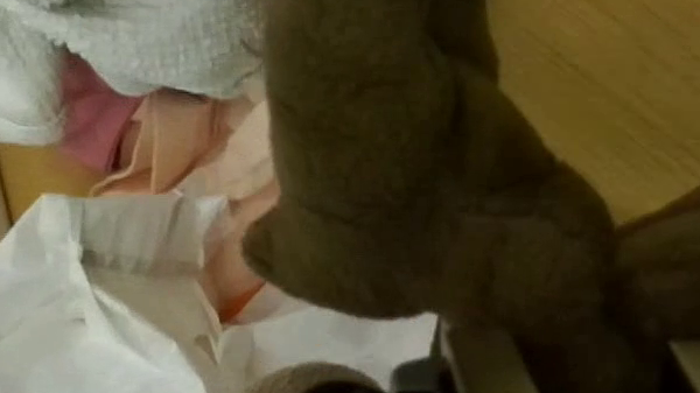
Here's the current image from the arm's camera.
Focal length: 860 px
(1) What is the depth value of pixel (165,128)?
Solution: 13.3 inches.
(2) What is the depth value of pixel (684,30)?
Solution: 11.1 inches.
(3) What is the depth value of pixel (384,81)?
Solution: 4.6 inches.
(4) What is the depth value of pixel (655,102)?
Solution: 11.3 inches.
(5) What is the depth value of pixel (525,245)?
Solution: 4.7 inches.
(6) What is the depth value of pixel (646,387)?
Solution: 4.9 inches.
